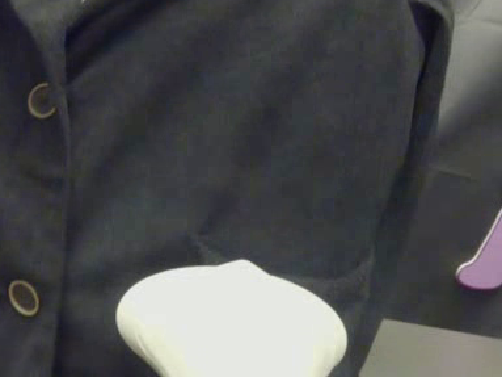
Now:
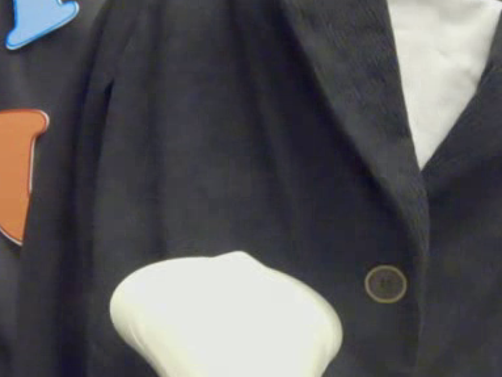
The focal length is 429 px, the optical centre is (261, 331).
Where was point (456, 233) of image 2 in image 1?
[102, 50]
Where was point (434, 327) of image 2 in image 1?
[85, 132]
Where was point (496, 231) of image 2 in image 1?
[146, 42]
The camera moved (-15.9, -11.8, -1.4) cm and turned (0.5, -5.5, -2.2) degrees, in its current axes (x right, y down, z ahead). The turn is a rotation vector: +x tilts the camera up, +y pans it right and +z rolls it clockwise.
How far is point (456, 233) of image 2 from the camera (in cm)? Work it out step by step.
Match in image 1: (102, 50)
Lens distortion: too large to triangulate
Estimated depth ≈ 19.3 cm
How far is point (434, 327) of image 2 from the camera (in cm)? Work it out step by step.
Match in image 1: (85, 132)
Lens distortion: too large to triangulate
Estimated depth ≈ 21.1 cm
